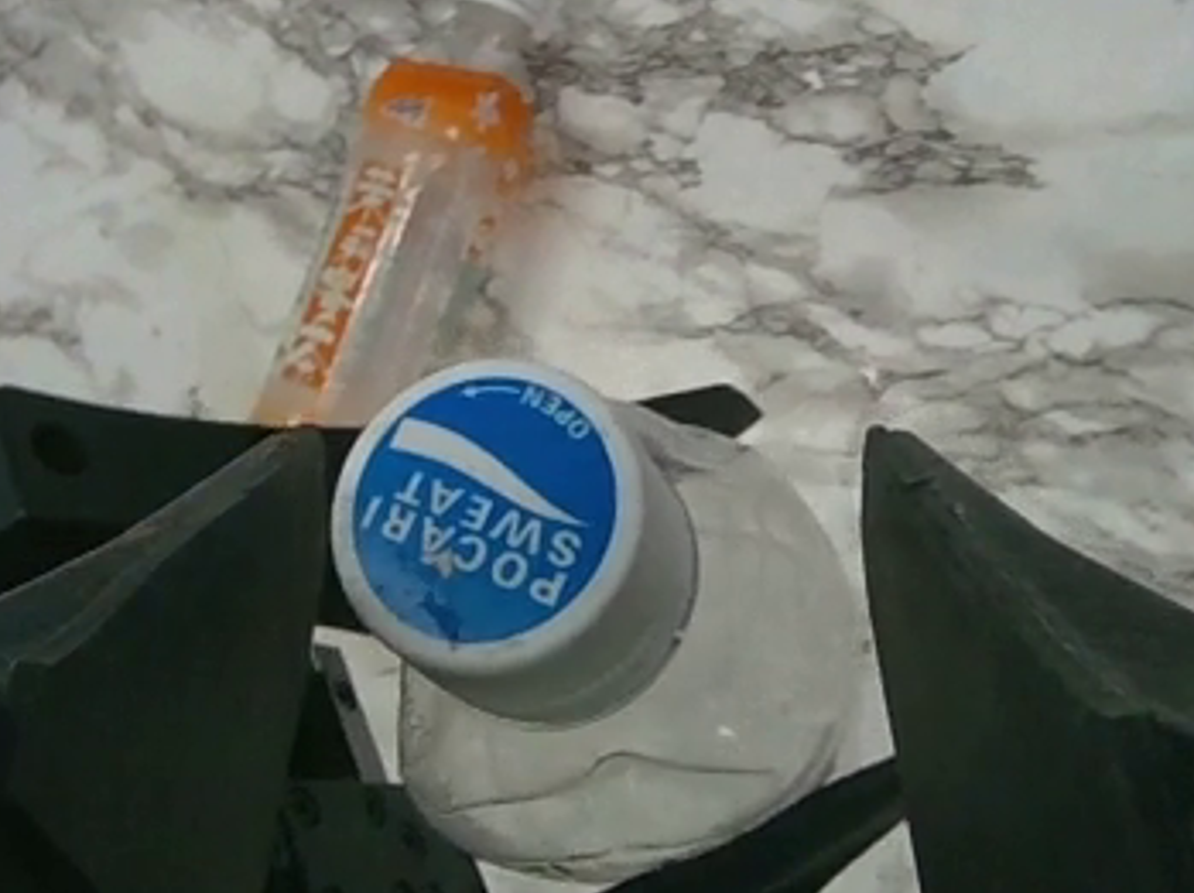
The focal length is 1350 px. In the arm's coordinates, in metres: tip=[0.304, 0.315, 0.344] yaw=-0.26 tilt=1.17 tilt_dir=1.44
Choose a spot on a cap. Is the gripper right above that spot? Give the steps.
Cap: pixel (511, 538)
Going straight down, the gripper lands at: (587, 469)
Offset right in the image ≈ 0.003 m
Offset up in the image ≈ -0.010 m
Image right, in the arm's axes = (cos(yaw), sin(yaw)) = (cos(-0.26), sin(-0.26)) = (0.966, -0.257)
Image up, in the arm's axes = (-sin(yaw), cos(yaw)) = (0.257, 0.966)
Move = offset right · image right + offset up · image up = 0.003 · (0.966, -0.257) + (-0.010) · (0.257, 0.966) = (0.000, -0.010) m
Goal = tip + move = (0.304, 0.315) + (0.000, -0.010) = (0.304, 0.305) m
Distance to move = √(0.000² + (-0.010)²) = 0.010 m
Lined up (within 0.02 m)? 0.010 < 0.02, so yes
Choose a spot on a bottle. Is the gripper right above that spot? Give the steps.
Bottle: pixel (443, 138)
Going straight down, the gripper lands at: (587, 469)
Offset right in the image ≈ -0.145 m
Offset up in the image ≈ 0.162 m
Image right, in the arm's axes = (cos(yaw), sin(yaw)) = (cos(-0.26), sin(-0.26)) = (0.966, -0.257)
Image up, in the arm's axes = (-sin(yaw), cos(yaw)) = (0.257, 0.966)
Move = offset right · image right + offset up · image up = -0.145 · (0.966, -0.257) + 0.162 · (0.257, 0.966) = (-0.098, 0.194) m
Goal = tip + move = (0.304, 0.315) + (-0.098, 0.194) = (0.206, 0.509) m
Distance to move = √((-0.098)² + 0.194²) = 0.217 m
Lined up (within 0.02 m)? 0.217 ≥ 0.02, so no
